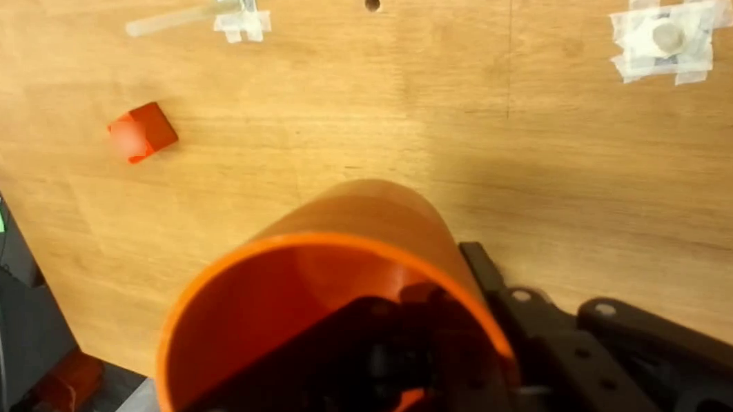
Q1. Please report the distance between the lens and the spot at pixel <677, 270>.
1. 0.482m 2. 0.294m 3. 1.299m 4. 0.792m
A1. 2.

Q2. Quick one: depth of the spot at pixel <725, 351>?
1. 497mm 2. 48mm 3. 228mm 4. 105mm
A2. 4.

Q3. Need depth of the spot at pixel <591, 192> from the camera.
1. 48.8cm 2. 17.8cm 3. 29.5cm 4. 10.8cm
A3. 3.

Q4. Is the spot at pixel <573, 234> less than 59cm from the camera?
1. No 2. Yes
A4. 2.

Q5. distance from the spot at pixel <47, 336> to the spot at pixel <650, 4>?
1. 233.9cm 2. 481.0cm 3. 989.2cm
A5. 1.

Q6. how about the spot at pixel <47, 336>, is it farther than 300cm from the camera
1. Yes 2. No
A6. 2.

